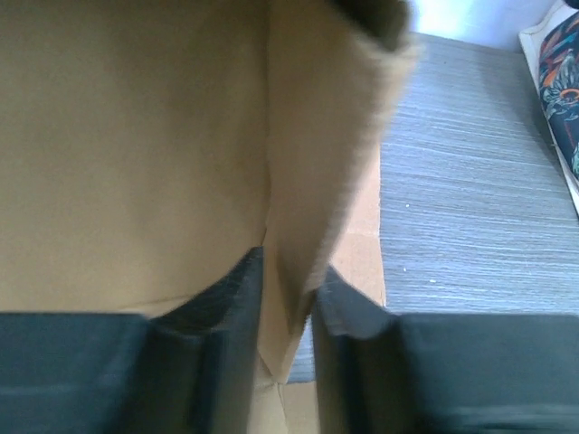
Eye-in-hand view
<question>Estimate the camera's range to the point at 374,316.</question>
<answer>0.080 metres</answer>
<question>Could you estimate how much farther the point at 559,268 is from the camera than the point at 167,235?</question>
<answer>0.072 metres</answer>
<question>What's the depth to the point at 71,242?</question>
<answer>0.199 metres</answer>
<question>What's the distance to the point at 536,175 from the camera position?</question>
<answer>0.337 metres</answer>
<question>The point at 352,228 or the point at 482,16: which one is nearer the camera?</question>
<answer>the point at 352,228</answer>
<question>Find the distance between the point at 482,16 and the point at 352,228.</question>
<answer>0.386 metres</answer>
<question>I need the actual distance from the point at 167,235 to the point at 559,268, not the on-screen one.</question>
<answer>0.300 metres</answer>
